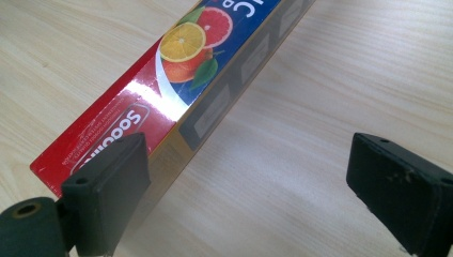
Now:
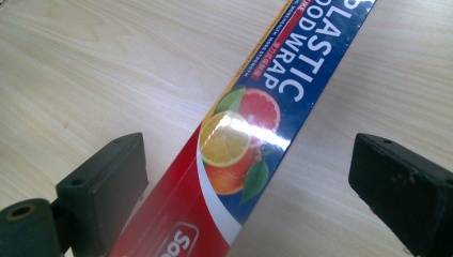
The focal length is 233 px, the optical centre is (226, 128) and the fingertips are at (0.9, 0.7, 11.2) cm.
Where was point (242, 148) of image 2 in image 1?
[196, 48]
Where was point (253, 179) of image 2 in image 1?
[203, 71]
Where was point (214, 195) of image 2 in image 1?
[167, 82]
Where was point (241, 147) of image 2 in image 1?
[196, 48]
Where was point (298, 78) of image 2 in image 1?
[251, 1]
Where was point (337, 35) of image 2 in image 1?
out of view
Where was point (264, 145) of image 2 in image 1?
[216, 47]
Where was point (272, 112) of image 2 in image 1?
[226, 24]
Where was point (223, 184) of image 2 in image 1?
[176, 75]
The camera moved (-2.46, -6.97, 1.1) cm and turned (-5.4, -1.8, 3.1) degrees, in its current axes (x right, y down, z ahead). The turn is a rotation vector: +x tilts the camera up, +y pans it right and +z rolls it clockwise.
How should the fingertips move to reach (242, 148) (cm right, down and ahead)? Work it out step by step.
Match in image 1: (196, 48)
Lens distortion: small
Corrected for the turn = (196, 48) rotated by (5.4, 1.8, -3.1) degrees = (197, 25)
Shift in y = 25 - 148 = -123 px
Pixels from centre = 25 - 128 = -103 px
Depth = (focal length · move down - pixels from centre · move ahead) / shift = (233 · (-6.97) - (-103) · 1.1) / (-123) = (-1624.01 - (-113.3)) / (-123) = -1510.71 / (-123) = 12.3 cm
Right of the camera = (x - centre x) · depth / focal length = (242 - 226) · 12.3 / 233 = 0.8 cm
Down from the camera = (y - centre y) · depth / focal length = (148 - 128) · 12.3 / 233 = 1.1 cm
Offset = (right, down, depth) - fingertips = (0.8, 1.1, 12.3) - (0.9, 0.7, 11.2) = (-0.1, 0.4, 1.1) cm
Between the fingers? maybe
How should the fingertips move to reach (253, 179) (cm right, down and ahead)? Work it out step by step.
Match in image 1: (203, 71)
Lens distortion: small
Corrected for the turn = (203, 71) rotated by (5.4, 1.8, -3.1) degrees = (206, 48)
Shift in y = 48 - 179 = -131 px
Pixels from centre = 48 - 128 = -80 px
Depth = (focal length · move down - pixels from centre · move ahead) / shift = (233 · (-6.97) - (-80) · 1.1) / (-131) = (-1624.01 - (-88)) / (-131) = -1536.01 / (-131) = 11.7 cm
Right of the camera = (x - centre x) · depth / focal length = (253 - 226) · 11.7 / 233 = 1.4 cm
Down from the camera = (y - centre y) · depth / focal length = (179 - 128) · 11.7 / 233 = 2.6 cm
Offset = (right, down, depth) - fingertips = (1.4, 2.6, 11.7) - (0.9, 0.7, 11.2) = (0.5, 1.9, 0.5) cm
Between the fingers? no
